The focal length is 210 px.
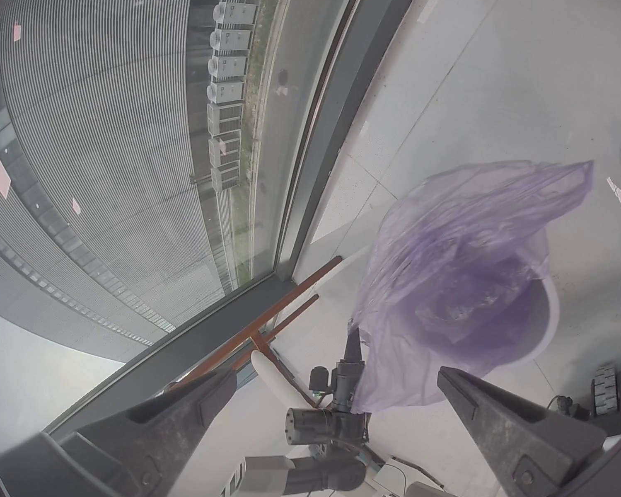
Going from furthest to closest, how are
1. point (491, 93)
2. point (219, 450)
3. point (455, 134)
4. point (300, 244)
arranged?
point (219, 450)
point (300, 244)
point (455, 134)
point (491, 93)

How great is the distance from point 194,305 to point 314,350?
1006mm

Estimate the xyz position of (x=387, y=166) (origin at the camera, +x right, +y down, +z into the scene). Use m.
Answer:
(0.169, -0.189, 0.455)

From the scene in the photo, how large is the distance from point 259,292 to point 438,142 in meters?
0.951

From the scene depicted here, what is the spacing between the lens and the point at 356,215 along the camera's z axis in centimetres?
59.6

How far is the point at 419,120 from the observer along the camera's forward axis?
1.155 ft

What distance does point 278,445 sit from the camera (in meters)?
2.285

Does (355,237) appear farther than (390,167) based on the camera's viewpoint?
Yes

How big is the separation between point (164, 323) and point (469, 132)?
1093 mm

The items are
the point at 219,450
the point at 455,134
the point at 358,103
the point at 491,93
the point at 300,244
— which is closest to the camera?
the point at 491,93

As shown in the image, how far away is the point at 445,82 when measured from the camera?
28.0cm

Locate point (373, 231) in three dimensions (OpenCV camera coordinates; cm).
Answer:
(17.3, -4.8, 57.3)

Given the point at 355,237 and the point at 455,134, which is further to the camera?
the point at 355,237

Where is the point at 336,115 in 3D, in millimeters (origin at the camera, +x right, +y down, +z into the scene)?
(51, -295, 437)

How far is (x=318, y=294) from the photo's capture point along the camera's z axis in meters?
0.998

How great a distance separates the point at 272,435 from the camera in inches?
91.89

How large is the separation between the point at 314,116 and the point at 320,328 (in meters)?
1.062

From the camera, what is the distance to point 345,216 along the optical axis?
24.81 inches

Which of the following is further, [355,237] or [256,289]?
[256,289]

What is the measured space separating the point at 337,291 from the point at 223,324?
1.773 ft

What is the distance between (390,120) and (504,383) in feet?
2.539

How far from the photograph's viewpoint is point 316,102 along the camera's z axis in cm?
45.3

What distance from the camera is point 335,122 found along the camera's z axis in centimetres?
44.7
